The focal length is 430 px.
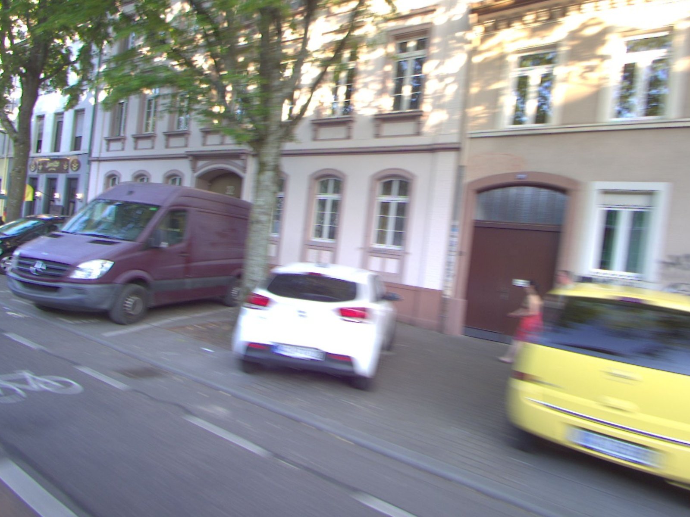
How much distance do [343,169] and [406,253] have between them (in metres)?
3.17

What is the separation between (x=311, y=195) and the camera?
1304 cm

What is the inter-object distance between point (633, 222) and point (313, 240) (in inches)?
329

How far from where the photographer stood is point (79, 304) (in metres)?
6.88

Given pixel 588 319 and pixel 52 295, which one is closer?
pixel 588 319

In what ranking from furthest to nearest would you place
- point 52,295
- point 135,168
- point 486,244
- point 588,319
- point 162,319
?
point 135,168, point 486,244, point 162,319, point 52,295, point 588,319

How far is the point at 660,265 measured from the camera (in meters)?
7.96

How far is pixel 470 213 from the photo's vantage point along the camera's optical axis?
1017cm

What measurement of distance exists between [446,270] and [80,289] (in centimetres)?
753

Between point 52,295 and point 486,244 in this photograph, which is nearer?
point 52,295

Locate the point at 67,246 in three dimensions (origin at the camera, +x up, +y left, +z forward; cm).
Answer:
(18, 450, 724)

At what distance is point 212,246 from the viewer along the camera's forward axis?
9.51 m

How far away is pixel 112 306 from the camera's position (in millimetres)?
7250

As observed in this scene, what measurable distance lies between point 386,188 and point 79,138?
1761cm

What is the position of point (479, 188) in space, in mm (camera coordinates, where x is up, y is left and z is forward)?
(1611, -3247, 10093)

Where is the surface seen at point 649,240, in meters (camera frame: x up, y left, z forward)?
(0.35, -6.14, 8.22)

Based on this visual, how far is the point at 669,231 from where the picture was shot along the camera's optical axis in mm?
7899

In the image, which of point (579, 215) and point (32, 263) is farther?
point (579, 215)

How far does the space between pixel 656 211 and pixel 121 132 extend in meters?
20.3

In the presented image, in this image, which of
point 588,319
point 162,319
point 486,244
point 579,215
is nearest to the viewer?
point 588,319

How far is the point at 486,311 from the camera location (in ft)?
32.7

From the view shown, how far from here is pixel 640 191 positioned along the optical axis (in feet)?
27.0

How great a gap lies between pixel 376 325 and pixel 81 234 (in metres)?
5.80
